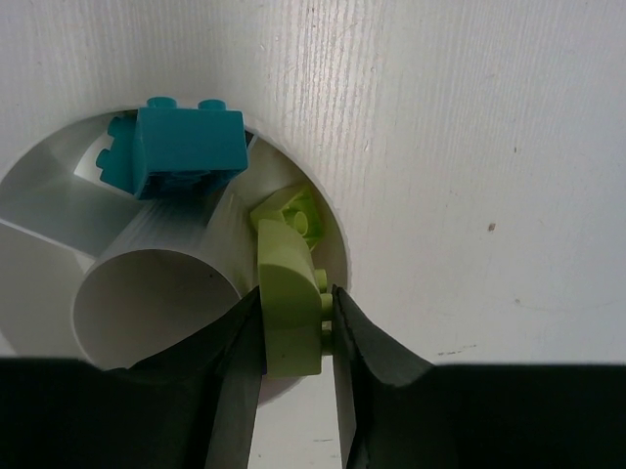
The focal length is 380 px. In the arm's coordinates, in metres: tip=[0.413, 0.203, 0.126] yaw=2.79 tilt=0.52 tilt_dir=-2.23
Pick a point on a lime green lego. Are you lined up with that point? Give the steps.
Lime green lego: pixel (290, 205)
Where the gripper would land: (297, 282)
Gap right in the picture ≈ 0.003 m
Gap up in the picture ≈ 0.015 m
Picture right, in the arm's axes = (cos(yaw), sin(yaw)) = (cos(2.79), sin(2.79)) = (-0.939, 0.344)
Picture up, in the arm's axes = (-sin(yaw), cos(yaw)) = (-0.344, -0.939)
Move = gap right × picture right + gap up × picture up = 0.003 × (-0.939, 0.344) + 0.015 × (-0.344, -0.939) = (-0.008, -0.013) m
Goal = tip + move = (0.413, 0.203) + (-0.008, -0.013) = (0.405, 0.190) m
Distance to move = √((-0.008)² + (-0.013)²) = 0.015 m
Lined up (within 0.02 m)? 0.015 < 0.02, so yes
